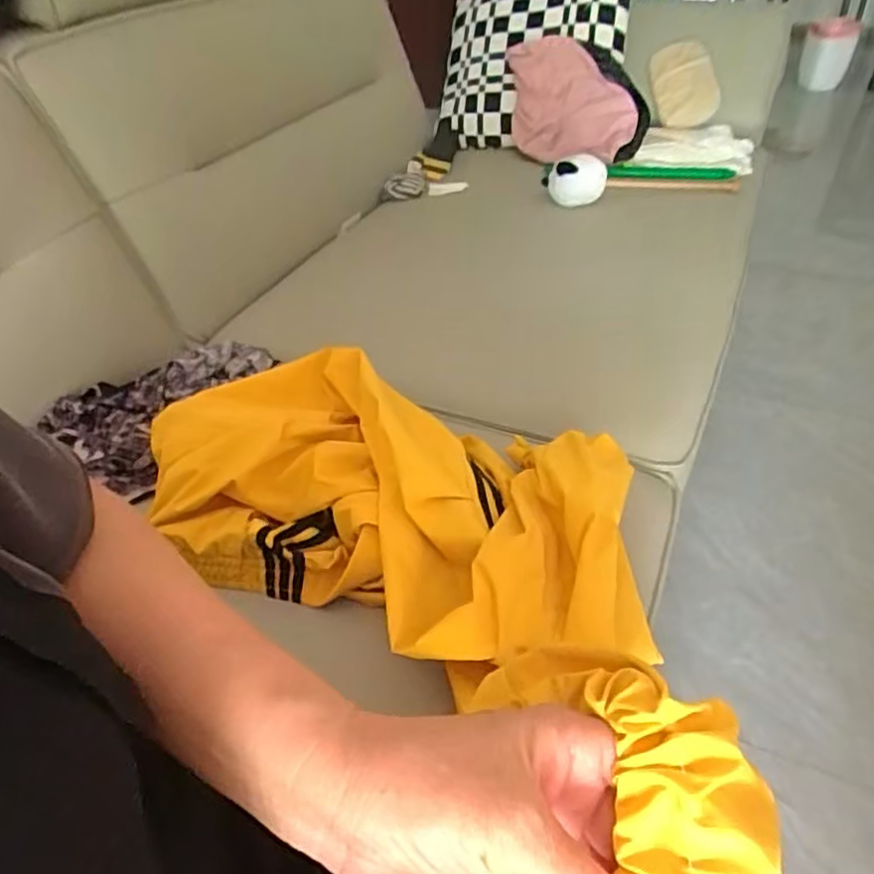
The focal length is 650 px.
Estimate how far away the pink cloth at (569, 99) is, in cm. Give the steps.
Opposite edges: (512, 113), (650, 114)
Physical size: about 29.0 cm
Size in pixels = sqrt((650 - 512)^2 + (114 - 113)^2) = 138 px
Distance from the camera = focal length * physical size / size in pixels = 650 * 29.0 / 138 = 136.6 cm
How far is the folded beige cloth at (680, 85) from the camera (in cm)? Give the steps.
Opposite edges: (684, 40), (684, 129)
Physical size: about 19.0 cm
Size in pixels = 129 - 40 = 89 px
Distance from the camera = focal length * physical size / size in pixels = 650 * 19.0 / 89 = 138.8 cm
